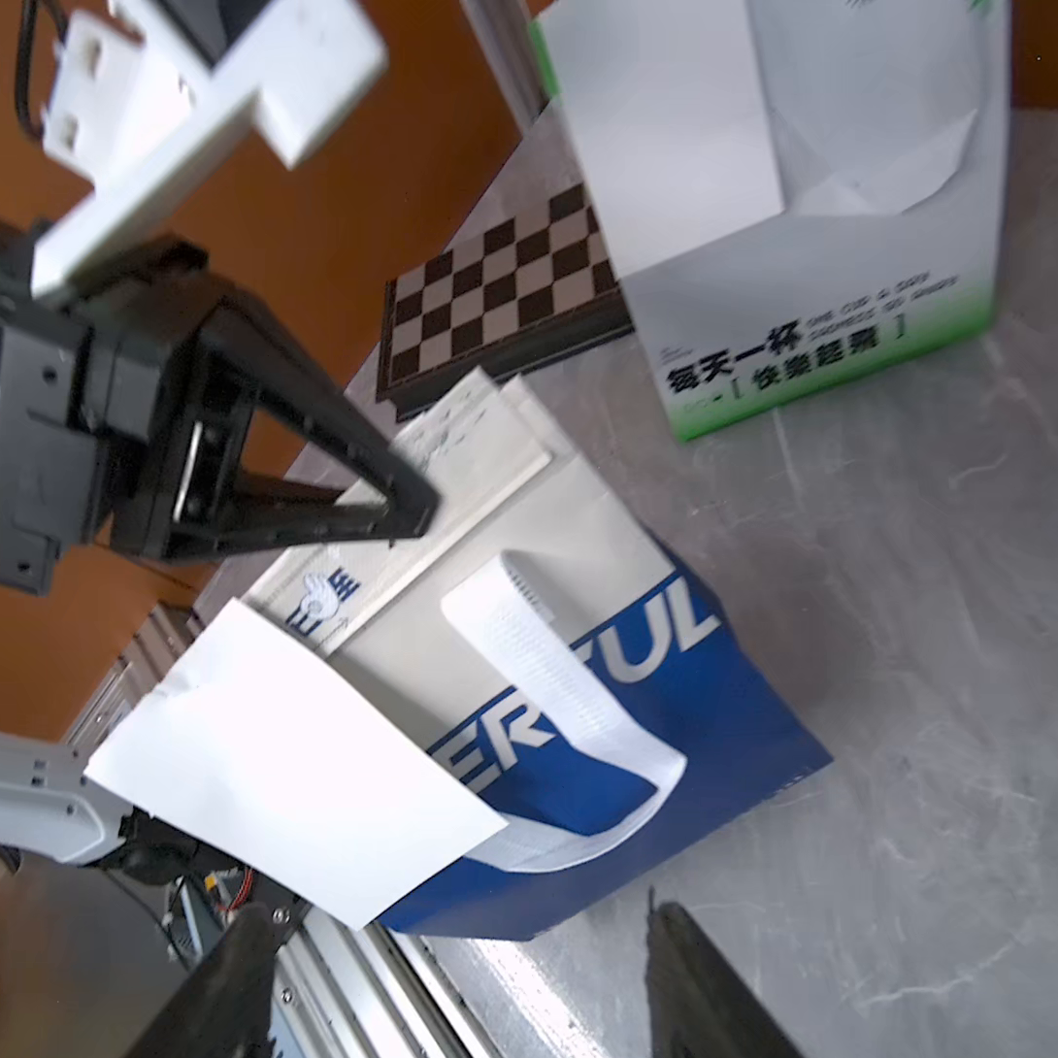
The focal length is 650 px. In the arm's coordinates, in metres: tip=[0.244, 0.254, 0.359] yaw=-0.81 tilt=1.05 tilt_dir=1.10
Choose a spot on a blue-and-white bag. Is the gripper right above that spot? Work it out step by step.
Blue-and-white bag: at (611, 707)
Going straight down, the gripper lands at: (777, 948)
Gap right in the picture ~ -0.016 m
Gap up in the picture ~ 0.072 m
Picture right, in the arm's axes = (cos(yaw), sin(yaw)) = (cos(-0.81), sin(-0.81)) = (0.689, -0.724)
Picture up, in the arm's axes = (-sin(yaw), cos(yaw)) = (0.724, 0.689)
Move = gap right * picture right + gap up * picture up = -0.016 * (0.689, -0.724) + 0.072 * (0.724, 0.689) = (0.041, 0.061) m
Goal = tip + move = (0.244, 0.254) + (0.041, 0.061) = (0.285, 0.315) m
Distance to move = sqrt(0.041**2 + 0.061**2) = 0.073 m
Lined up (within 0.02 m)? 0.073 >= 0.02, so no
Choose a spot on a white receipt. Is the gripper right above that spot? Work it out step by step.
White receipt: at (297, 768)
Going straight down, the gripper lands at: (777, 948)
Gap right in the picture ~ -0.126 m
Gap up in the picture ~ 0.053 m
Picture right, in the arm's axes = (cos(yaw), sin(yaw)) = (cos(-0.81), sin(-0.81)) = (0.689, -0.724)
Picture up, in the arm's axes = (-sin(yaw), cos(yaw)) = (0.724, 0.689)
Move = gap right * picture right + gap up * picture up = -0.126 * (0.689, -0.724) + 0.053 * (0.724, 0.689) = (-0.048, 0.128) m
Goal = tip + move = (0.244, 0.254) + (-0.048, 0.128) = (0.196, 0.382) m
Distance to move = sqrt((-0.048)**2 + 0.128**2) = 0.137 m
Lined up (within 0.02 m)? 0.137 >= 0.02, so no
